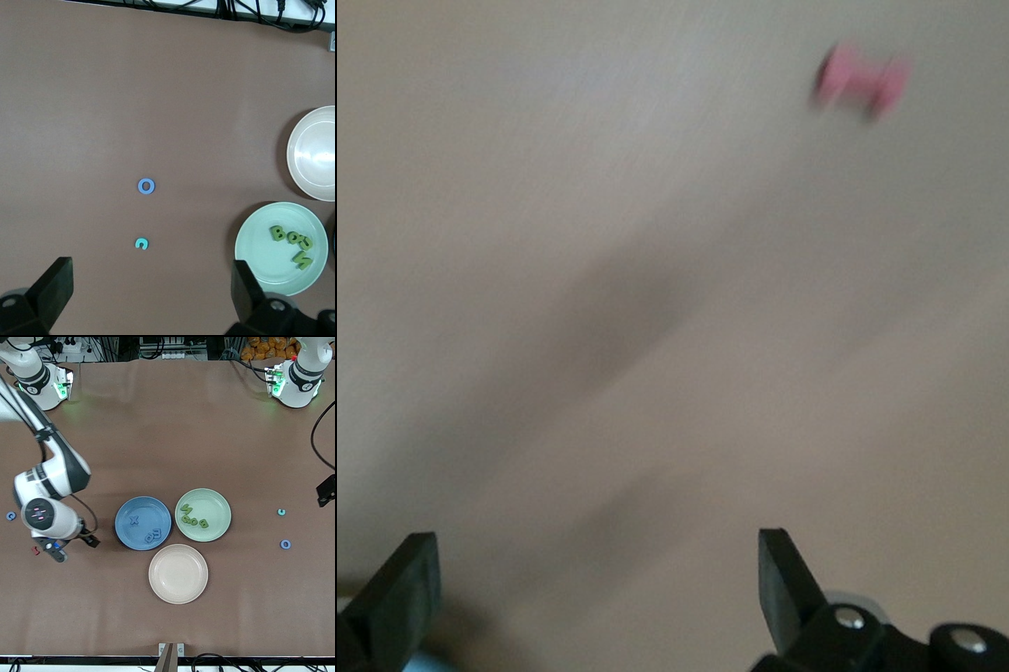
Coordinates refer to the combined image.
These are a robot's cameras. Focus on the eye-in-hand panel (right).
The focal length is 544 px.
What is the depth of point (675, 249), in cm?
21.9
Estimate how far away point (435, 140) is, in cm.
20.0
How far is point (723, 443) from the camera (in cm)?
23.9
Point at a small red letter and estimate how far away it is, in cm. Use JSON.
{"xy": [860, 80], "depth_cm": 21.1}
